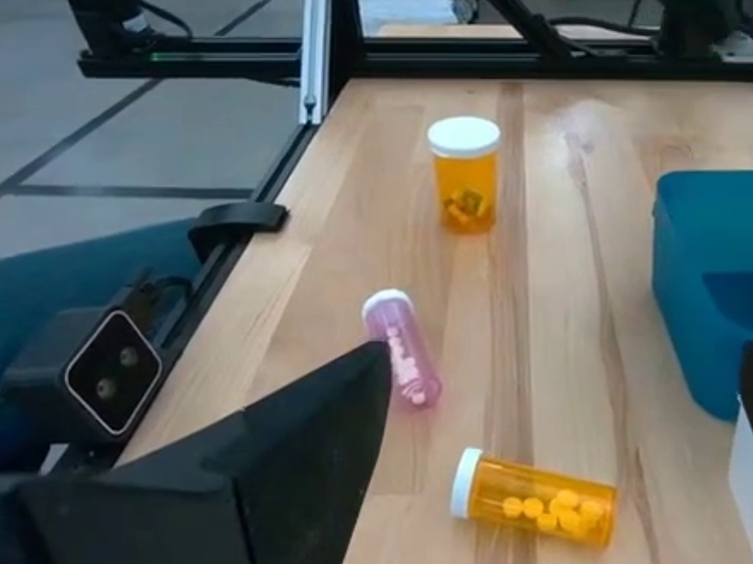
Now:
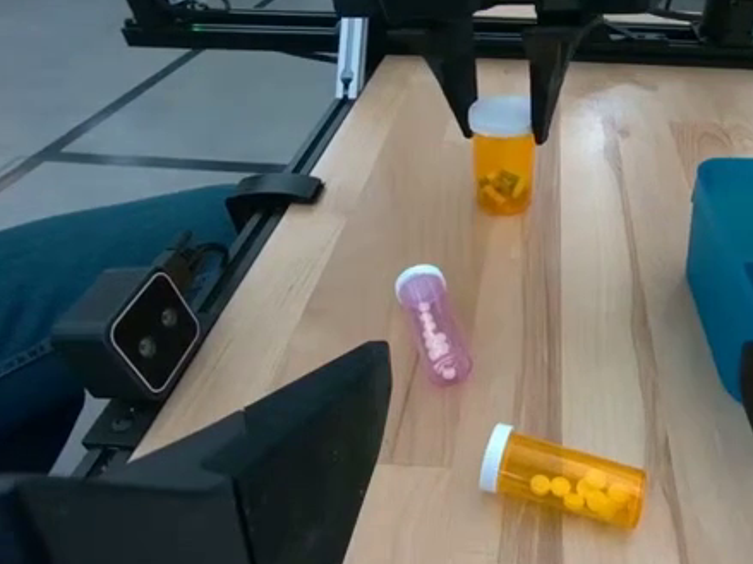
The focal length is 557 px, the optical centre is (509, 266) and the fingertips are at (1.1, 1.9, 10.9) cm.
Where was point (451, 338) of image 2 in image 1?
[420, 362]
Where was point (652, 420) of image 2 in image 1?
[622, 436]
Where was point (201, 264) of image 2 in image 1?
[163, 299]
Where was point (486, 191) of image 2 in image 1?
[450, 211]
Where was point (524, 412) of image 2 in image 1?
[494, 434]
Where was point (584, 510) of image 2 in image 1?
[557, 530]
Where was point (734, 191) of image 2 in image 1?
[693, 203]
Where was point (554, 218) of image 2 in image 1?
[521, 236]
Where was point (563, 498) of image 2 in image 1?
[536, 519]
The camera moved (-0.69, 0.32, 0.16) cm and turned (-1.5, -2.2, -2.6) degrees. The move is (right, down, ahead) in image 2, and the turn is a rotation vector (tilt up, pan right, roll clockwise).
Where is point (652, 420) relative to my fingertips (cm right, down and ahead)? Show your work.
Match in image 1: (622, 436)
Lens distortion: small
Without the rotation = (622, 436) rotated by (1.5, 2.2, 2.6) degrees = (636, 427)
Disparity in x = 636 − 652 = -16 px
Pixels from centre = 636 − 509 = 127 px
Depth = (focal length × move right − pixels from centre × move ahead) ÷ disparity = (557 × (-0.69) − 127 × 0.16) ÷ (-16) = (-384.33 − 20.32) ÷ (-16) = -404.65 ÷ (-16) = 25.3 cm
Right of the camera = (x − centre x) × depth ÷ focal length = (652 − 509) × 25.3 ÷ 557 = 6.5 cm
Down from the camera = (y − centre y) × depth ÷ focal length = (420 − 266) × 25.3 ÷ 557 = 7.0 cm
From the fingertips = (right, down, depth) − fingertips = (6.5, 7.0, 25.3) − (1.1, 1.9, 10.9) = (5.4, 5.1, 14.4) cm
Would the fingertips close on that exact spot? no
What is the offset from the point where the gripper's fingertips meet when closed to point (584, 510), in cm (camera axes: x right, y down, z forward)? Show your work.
Match in image 1: (557, 530)
Lens distortion: small
Without the rotation = (557, 530) rotated by (1.5, 2.2, 2.6) degrees = (566, 516)
Disparity in x = 566 − 584 = -18 px
Pixels from centre = 566 − 509 = 57 px
Depth = (focal length × move right − pixels from centre × move ahead) ÷ disparity = (557 × (-0.69) − 57 × 0.16) ÷ (-18) = (-384.33 − 9.12) ÷ (-18) = -393.45 ÷ (-18) = 21.9 cm
Right of the camera = (x − centre x) × depth ÷ focal length = (584 − 509) × 21.9 ÷ 557 = 2.9 cm
Down from the camera = (y − centre y) × depth ÷ focal length = (510 − 266) × 21.9 ÷ 557 = 9.6 cm
From the fingertips = (right, down, depth) − fingertips = (2.9, 9.6, 21.9) − (1.1, 1.9, 10.9) = (1.8, 7.7, 11.0) cm
Would the fingertips close on that exact spot? no
